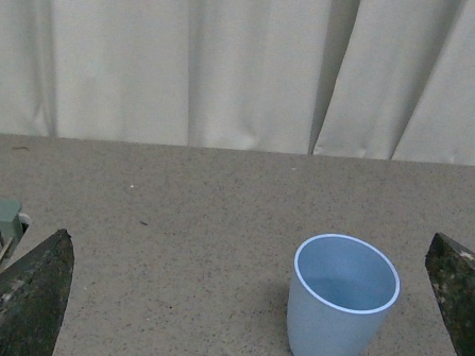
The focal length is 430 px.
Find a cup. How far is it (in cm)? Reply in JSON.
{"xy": [343, 289], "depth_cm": 37.4}
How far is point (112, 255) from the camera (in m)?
0.460
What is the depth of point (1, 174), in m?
0.572
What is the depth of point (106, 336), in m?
0.378
